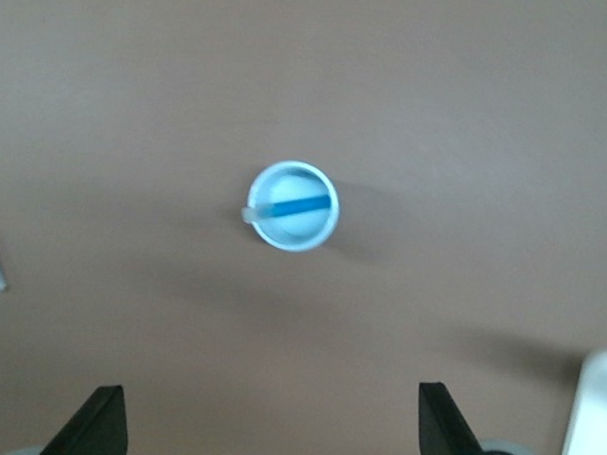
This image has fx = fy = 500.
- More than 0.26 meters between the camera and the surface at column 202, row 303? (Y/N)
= Y
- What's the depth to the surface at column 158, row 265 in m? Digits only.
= 0.626
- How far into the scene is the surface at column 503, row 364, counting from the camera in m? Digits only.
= 0.584
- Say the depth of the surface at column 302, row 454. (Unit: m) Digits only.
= 0.624
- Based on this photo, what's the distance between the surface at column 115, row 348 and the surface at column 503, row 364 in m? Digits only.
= 0.479
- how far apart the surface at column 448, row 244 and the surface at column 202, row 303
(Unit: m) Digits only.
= 0.307
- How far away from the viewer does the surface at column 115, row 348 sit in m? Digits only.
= 0.643
